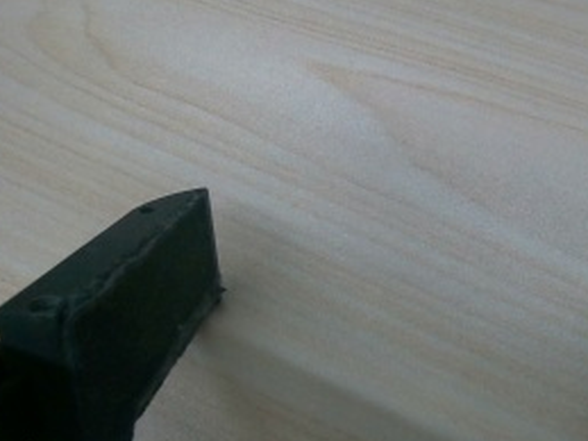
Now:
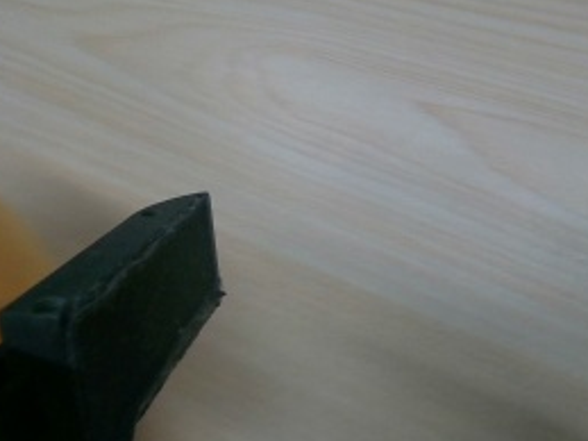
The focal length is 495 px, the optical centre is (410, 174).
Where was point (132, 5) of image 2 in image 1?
out of view
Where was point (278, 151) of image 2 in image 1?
[95, 130]
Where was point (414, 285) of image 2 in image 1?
[284, 353]
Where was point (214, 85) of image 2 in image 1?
[14, 28]
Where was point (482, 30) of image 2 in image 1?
out of view
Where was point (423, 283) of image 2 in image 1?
[298, 350]
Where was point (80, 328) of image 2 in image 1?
on the gripper
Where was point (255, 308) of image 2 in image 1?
hidden
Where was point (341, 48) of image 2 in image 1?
out of view
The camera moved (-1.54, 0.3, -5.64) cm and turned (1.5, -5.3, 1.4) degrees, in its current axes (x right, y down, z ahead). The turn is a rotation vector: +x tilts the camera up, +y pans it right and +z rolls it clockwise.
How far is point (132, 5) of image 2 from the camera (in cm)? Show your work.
In image 1: out of view, so can't triangulate
Estimated depth ≈ 22.5 cm
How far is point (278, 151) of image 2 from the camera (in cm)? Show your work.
In image 1: (95, 130)
Lens distortion: small
With the camera's turn undone = (95, 130) rotated by (-1.5, 5.3, -1.4) degrees = (156, 152)
Disparity in x = 156 − 278 = -122 px
Pixels from centre = 156 − 410 = -254 px
Depth = (focal length × move right − pixels from centre × move ahead) / disparity = (495 × (-1.54) − (-254) × (-5.64)) / (-122) = (-762.3 − 1432.56) / (-122) = -2194.86 / (-122) = 18.0 cm
